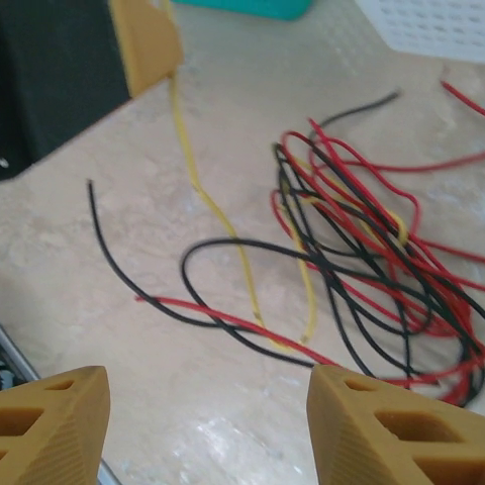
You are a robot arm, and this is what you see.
- In the left-right direction, how far is the white basket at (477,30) from the fingers? (Unit: cm)
- From here, 15.9 centimetres right.
- Let me know the depth of the white basket. (Unit: cm)
- 23.7 centimetres, roughly.
- Looking through the gripper camera, what's the vertical distance between the gripper's aim line and the white basket? (Unit: cm)
- 7.8 centimetres up.
